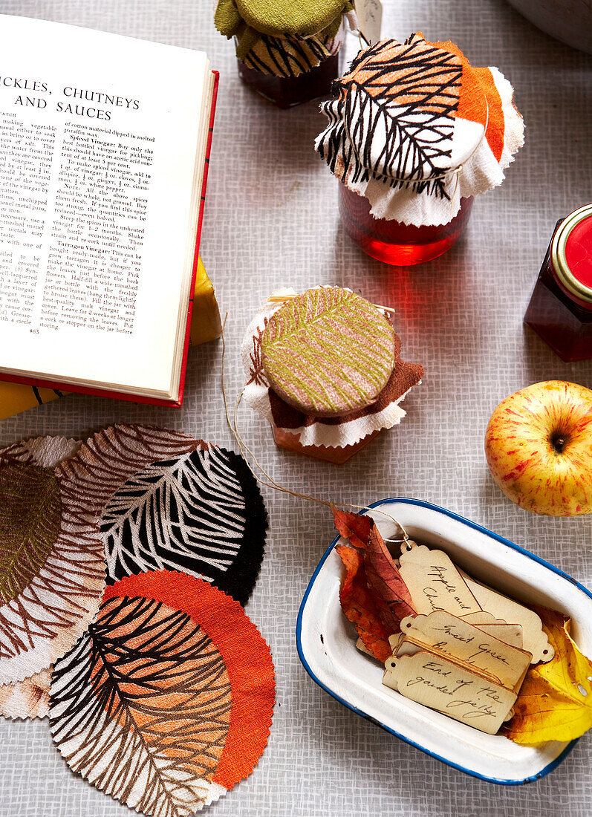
What depth would a depth sensor at the camera report for the green leaf print fabric disc located at (328,352), in inches? No need to be exact. Say it as you would aloud.
=> Twenty-three inches.
Range to the orange fabric circle located at (233,655), in inches? No need to be exact. Say it as you would aloud.
=> Twenty-six inches.
Which one is more distant from the lens: the spot at (587,110) or the red jam jar located at (417,145)?
=> The spot at (587,110).
Less than 11 inches from the camera: is that where the piece of twine located at (261,469) is? (yes/no)
=> No.
the blue rim of enamel dish located at (386,727) further than 10 inches from cam
(yes/no)
=> Yes.
Can you measure the green leaf print fabric disc located at (328,352) to the blue rim of enamel dish located at (386,727), in inches? No need to be exact. Say it as you would aloud.
=> Eight inches.
Estimate the camera's range to the spot at (55,267). Measure in inches. No need to be exact. Say it as you would aloud.
=> Twenty-five inches.
